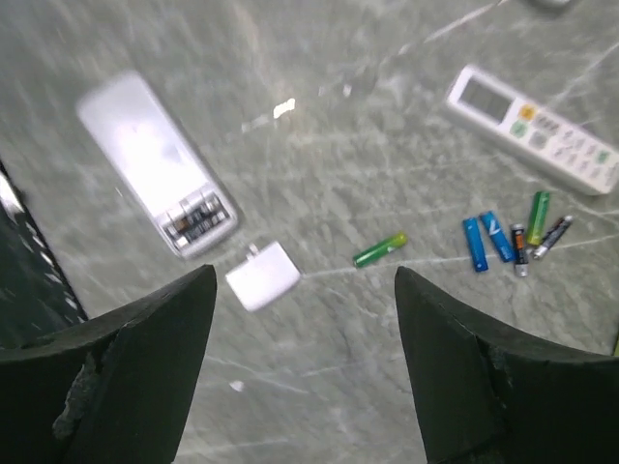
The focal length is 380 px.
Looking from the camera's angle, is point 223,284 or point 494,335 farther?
point 223,284

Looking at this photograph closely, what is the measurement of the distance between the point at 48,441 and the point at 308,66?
285 mm

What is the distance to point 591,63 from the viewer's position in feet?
1.022

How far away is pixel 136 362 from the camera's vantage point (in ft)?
0.287

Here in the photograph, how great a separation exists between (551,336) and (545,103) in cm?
19.2

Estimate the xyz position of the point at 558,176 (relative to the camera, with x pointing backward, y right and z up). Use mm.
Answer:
(-301, 194, 43)

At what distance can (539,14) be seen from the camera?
30.8 centimetres

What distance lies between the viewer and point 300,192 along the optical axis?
0.294 metres

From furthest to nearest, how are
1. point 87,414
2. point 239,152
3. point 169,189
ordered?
point 239,152 > point 169,189 > point 87,414

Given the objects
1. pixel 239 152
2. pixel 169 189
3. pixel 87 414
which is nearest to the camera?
pixel 87 414

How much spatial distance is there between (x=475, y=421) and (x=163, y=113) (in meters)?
0.270

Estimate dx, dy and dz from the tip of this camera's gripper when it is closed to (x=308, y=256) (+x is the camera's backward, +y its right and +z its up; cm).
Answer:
(-14.6, -0.1, -0.2)

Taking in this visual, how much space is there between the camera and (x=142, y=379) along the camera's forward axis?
0.090m

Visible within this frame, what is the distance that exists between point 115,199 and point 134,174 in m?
0.033

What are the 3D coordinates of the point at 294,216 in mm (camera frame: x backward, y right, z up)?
(-294, -17, 11)

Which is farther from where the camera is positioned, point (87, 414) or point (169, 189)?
point (169, 189)

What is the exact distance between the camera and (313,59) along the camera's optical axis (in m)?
0.294

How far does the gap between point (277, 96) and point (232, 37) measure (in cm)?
5.6

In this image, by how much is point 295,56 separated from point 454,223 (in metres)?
0.181

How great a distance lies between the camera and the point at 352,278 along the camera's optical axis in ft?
0.978

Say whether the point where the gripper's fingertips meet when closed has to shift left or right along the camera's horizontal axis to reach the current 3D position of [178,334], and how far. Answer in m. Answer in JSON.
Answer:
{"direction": "left", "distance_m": 0.035}

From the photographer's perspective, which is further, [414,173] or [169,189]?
[414,173]

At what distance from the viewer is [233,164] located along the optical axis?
290 millimetres

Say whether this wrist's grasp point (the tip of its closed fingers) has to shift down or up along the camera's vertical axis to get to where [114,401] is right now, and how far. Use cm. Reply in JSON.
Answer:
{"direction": "down", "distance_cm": 1.7}

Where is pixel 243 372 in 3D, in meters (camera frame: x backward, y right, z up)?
(-0.292, -0.056, -0.110)

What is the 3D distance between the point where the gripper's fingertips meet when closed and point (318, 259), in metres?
0.147

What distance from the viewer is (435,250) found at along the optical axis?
303 mm
